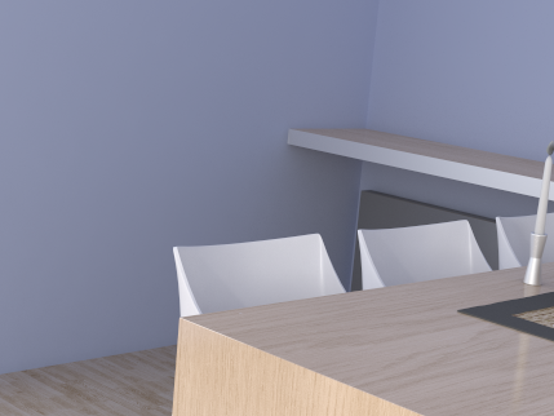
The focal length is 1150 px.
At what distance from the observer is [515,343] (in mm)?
2195

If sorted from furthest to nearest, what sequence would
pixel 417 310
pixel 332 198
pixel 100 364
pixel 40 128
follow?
pixel 332 198 → pixel 100 364 → pixel 40 128 → pixel 417 310

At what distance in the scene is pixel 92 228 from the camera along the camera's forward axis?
4081 mm

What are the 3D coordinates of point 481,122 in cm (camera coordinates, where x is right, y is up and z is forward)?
(81, 34, 451)

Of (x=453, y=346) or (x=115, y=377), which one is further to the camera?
(x=115, y=377)

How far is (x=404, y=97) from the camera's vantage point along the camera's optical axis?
479 centimetres

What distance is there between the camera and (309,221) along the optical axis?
483 centimetres

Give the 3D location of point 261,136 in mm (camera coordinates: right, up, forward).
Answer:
(-60, 283, 4550)

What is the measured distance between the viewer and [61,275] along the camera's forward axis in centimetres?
403

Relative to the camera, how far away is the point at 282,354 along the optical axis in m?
1.99

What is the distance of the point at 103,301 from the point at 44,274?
280 mm

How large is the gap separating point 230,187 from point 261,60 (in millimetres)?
512

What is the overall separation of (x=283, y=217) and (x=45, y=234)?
112 cm

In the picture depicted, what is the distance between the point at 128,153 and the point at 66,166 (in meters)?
0.26

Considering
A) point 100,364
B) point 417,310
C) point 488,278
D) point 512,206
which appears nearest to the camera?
point 417,310

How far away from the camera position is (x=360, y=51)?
15.9ft

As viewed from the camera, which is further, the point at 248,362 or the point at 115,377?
the point at 115,377

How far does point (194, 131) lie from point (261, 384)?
2399mm

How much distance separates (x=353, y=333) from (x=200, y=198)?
2.29 metres

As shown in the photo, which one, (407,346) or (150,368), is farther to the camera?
(150,368)

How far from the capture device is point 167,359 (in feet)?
13.9

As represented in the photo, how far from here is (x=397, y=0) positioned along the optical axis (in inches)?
189

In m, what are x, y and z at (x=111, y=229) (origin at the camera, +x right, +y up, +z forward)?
(-0.59, -0.08, 4.14)
